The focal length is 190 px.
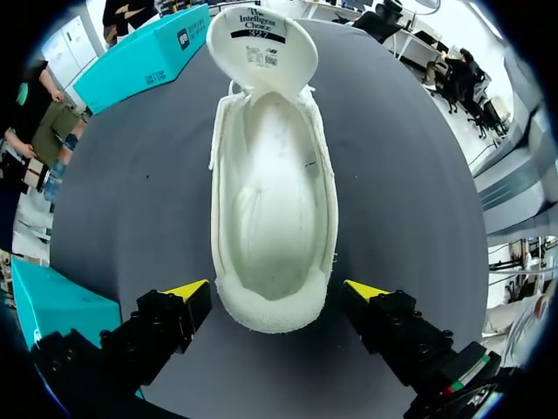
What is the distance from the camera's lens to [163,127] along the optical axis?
22.5 centimetres

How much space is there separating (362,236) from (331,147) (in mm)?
115

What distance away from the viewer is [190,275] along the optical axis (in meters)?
0.17

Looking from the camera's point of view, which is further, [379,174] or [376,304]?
[379,174]

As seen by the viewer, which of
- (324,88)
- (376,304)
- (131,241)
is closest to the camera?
(376,304)

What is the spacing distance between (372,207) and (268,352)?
7.79 inches

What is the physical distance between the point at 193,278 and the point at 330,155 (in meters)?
0.21

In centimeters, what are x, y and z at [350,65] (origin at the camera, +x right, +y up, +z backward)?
(17.2, 34.8, -30.0)

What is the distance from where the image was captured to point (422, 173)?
216mm

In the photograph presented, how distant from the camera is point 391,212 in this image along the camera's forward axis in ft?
0.64

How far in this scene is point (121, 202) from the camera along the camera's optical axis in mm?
189

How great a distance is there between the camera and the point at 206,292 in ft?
0.32

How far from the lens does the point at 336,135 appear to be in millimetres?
225

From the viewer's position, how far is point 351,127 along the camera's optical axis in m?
0.23

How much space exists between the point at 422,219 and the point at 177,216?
0.31 m

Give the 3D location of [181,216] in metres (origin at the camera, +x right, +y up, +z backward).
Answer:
(-0.107, -0.002, -0.187)
